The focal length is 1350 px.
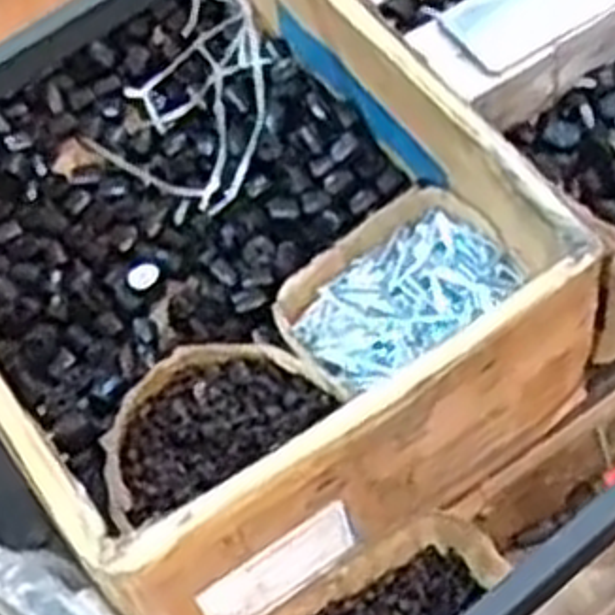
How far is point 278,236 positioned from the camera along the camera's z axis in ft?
3.257

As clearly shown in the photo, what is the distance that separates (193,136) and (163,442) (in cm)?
28.5

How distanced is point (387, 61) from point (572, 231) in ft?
0.621

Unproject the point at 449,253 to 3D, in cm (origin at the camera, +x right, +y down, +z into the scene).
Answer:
(9.8, -3.7, 91.7)

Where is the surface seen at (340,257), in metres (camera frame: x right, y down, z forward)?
(0.023, -0.035, 0.937)

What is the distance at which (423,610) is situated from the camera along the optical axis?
854 millimetres

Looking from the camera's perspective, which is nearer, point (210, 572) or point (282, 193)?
point (210, 572)

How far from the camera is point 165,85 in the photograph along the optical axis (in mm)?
1085

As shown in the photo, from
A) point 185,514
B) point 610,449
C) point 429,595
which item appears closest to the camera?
point 185,514

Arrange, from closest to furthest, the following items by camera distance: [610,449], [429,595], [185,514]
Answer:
[185,514]
[429,595]
[610,449]

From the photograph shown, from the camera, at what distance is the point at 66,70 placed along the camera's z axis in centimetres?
110.5

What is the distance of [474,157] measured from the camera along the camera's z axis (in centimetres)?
86.5

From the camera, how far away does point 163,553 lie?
0.718 meters

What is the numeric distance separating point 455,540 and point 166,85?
0.446 metres

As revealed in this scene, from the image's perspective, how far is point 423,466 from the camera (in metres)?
0.834

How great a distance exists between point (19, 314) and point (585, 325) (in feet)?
1.344

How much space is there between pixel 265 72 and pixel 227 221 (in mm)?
133

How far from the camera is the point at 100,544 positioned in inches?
28.36

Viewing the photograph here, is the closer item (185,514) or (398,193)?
(185,514)

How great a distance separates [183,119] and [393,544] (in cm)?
39.2

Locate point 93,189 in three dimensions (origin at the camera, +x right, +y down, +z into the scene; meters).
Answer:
(-0.164, -0.091, 1.053)

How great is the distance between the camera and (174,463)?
2.845 feet

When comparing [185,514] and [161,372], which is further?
[161,372]
